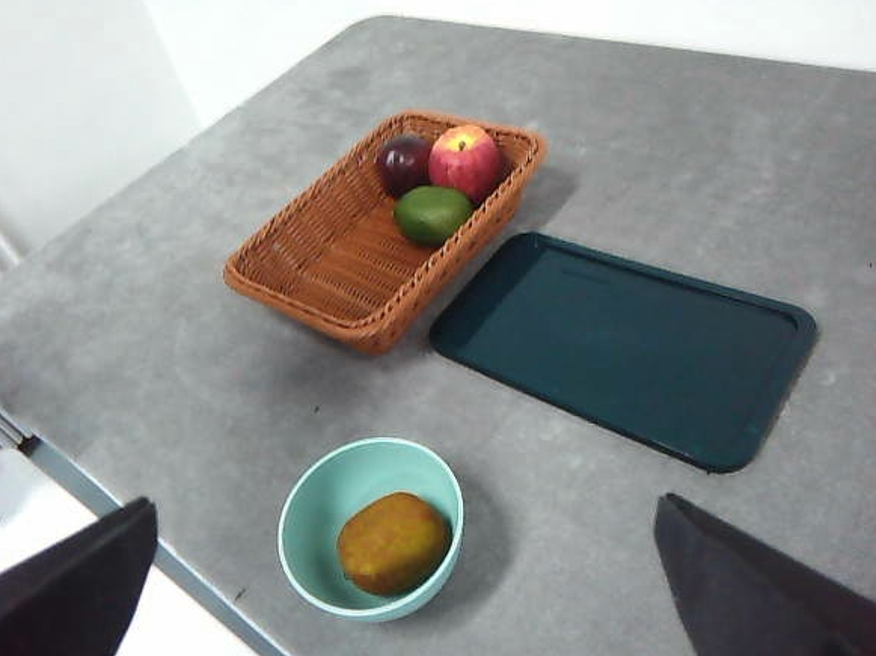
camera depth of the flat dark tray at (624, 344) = 53.7 centimeters
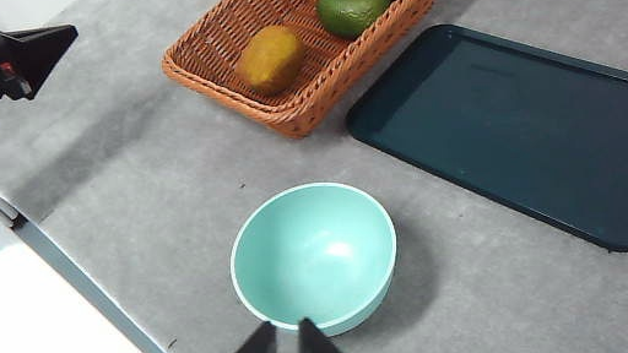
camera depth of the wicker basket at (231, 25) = 59.5 centimeters
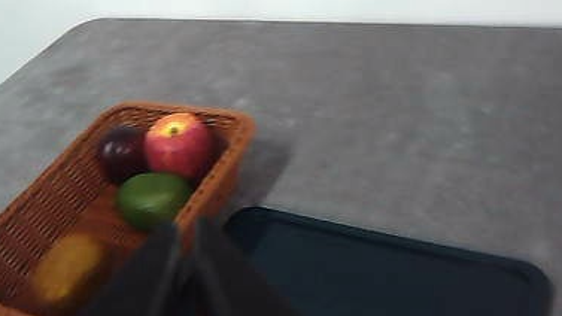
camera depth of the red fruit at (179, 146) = 63.8 centimeters
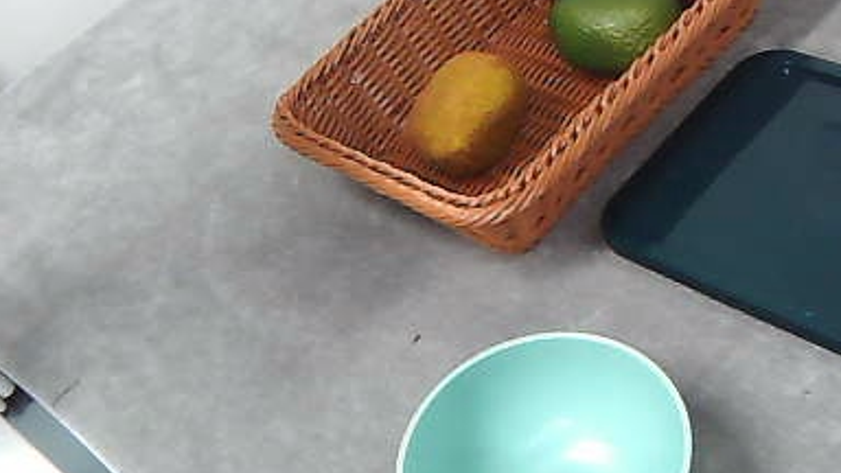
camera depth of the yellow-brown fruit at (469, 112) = 52.2 centimeters
